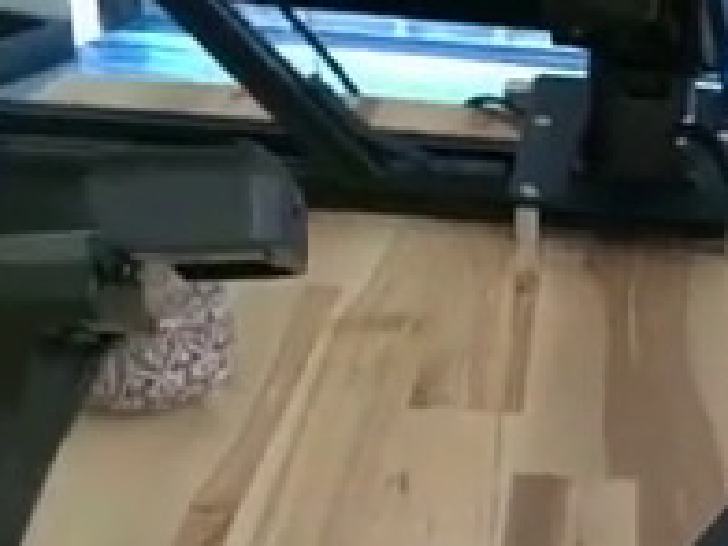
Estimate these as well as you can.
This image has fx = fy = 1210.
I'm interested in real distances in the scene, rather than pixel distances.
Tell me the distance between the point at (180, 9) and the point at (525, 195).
It comes to 0.188 meters.
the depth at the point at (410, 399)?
Looks like 0.477 meters.
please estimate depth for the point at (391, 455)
Somewhere near 0.443 meters.
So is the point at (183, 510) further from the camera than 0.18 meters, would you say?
yes
